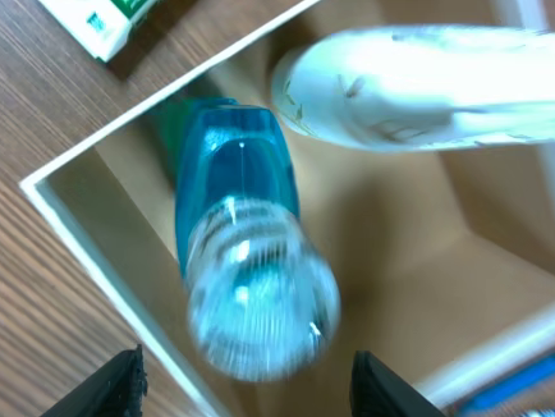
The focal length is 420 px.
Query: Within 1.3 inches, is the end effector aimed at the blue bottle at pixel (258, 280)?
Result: Yes
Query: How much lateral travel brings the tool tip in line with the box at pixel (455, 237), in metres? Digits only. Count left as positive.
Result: -0.145
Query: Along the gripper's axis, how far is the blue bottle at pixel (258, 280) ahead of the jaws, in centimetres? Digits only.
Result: 0.8
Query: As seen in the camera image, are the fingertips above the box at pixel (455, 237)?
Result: No
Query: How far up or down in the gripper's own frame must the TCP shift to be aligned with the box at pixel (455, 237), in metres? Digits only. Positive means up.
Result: -0.065
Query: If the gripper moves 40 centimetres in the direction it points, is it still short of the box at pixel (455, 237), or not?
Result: No
